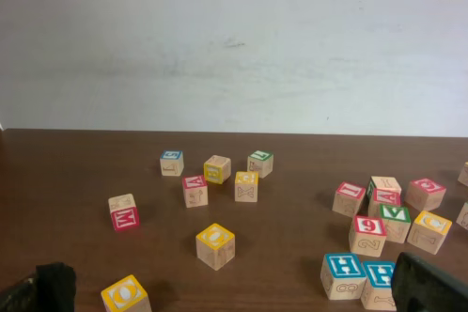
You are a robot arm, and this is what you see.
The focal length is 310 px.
- the yellow-faced cube at pixel (124, 295) distance along gripper axis: 4.5 inches.
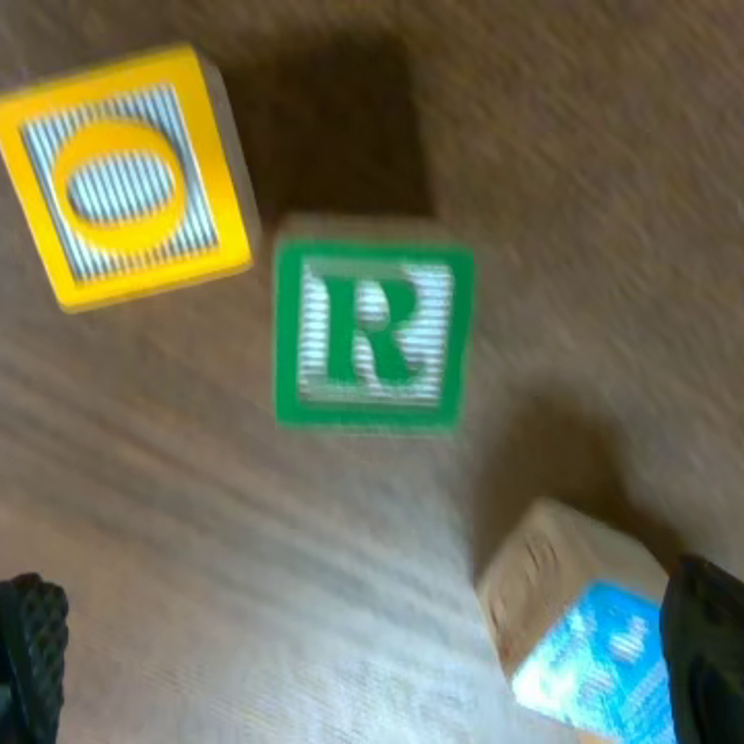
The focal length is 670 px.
- the yellow-faced cube at pixel (118, 143) distance along gripper axis: 1.1 inches.
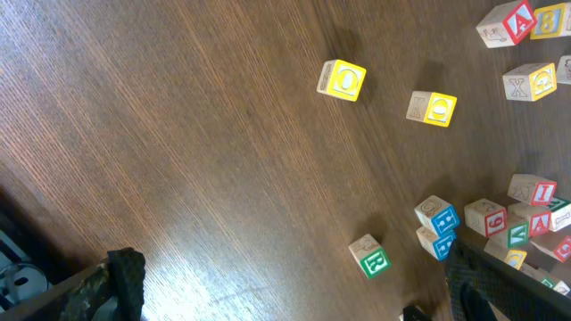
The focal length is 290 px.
- the yellow cube at pixel (554, 14) distance along gripper axis: 10.3 inches.
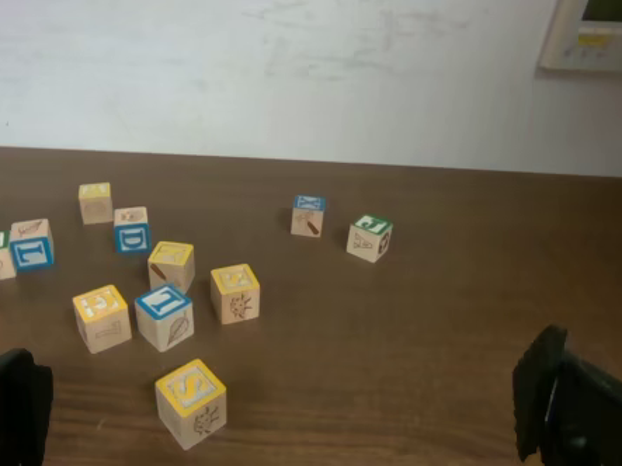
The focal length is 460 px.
- the yellow-faced cube at pixel (190, 390) distance along gripper axis: 4.7 inches.
